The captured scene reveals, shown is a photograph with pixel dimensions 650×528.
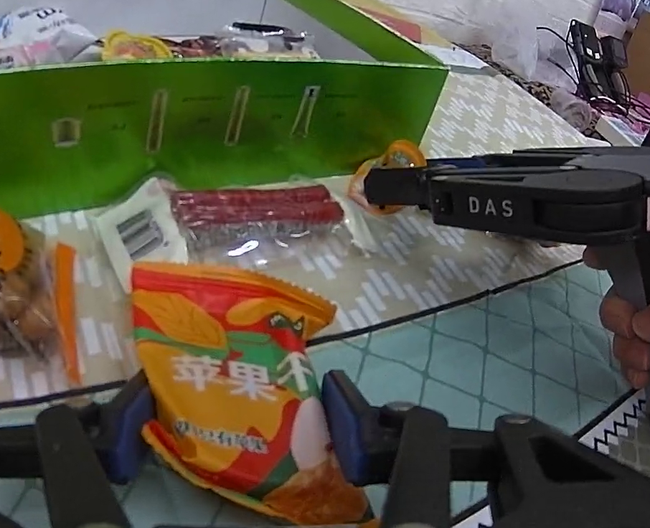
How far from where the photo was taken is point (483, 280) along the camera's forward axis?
0.854 feet

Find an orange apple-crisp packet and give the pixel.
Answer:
[234,371]

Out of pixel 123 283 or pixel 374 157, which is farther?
pixel 374 157

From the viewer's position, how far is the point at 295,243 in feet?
0.782

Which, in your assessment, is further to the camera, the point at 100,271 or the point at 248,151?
the point at 248,151

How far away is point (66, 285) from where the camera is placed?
0.578ft

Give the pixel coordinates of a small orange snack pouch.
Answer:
(401, 158)

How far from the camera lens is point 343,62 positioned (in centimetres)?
23.6

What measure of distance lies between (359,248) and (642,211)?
13.0 cm

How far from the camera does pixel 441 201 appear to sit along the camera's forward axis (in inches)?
7.96

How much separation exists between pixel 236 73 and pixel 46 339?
0.429 feet

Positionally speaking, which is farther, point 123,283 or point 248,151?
point 248,151

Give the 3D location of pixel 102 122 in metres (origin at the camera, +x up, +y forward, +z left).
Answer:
(0.055, 0.190, 0.085)

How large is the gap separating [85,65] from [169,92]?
3.7 cm

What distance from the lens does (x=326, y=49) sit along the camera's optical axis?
0.364 meters

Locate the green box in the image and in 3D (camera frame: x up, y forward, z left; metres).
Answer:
(163, 119), at (0.059, 0.205, 0.065)

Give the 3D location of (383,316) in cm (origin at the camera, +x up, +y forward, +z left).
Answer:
(-2.2, 22.1, -2.4)

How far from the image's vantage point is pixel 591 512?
0.063 m

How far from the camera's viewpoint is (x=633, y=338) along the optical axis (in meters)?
0.200

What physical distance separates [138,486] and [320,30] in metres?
0.330
